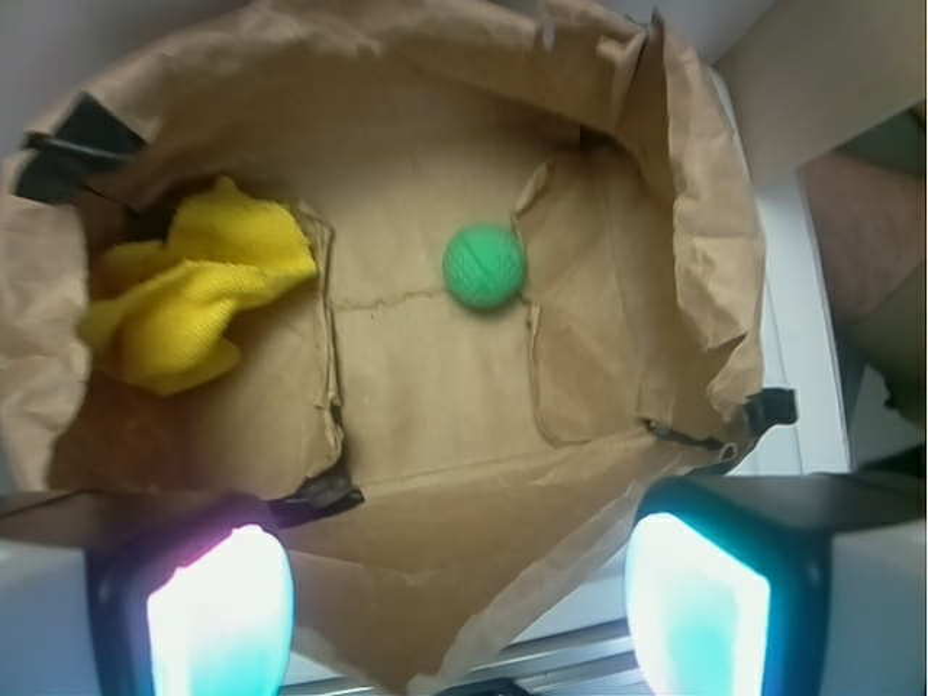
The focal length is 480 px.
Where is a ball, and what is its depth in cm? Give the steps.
Position in the image: (482, 267)
Opposite edges: (442, 267), (527, 267)
Apparent size = 527 - 442 = 85 px
Physical size ≈ 4.4 cm
Depth = focal length * physical size / apparent size = 480 * 4.4 / 85 = 24.8 cm
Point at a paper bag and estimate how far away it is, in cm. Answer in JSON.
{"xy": [696, 203], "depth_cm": 15.8}
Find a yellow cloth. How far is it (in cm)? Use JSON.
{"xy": [181, 297], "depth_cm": 20.3}
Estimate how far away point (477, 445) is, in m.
0.260
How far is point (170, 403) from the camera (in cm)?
24.7
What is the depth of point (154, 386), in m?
0.217
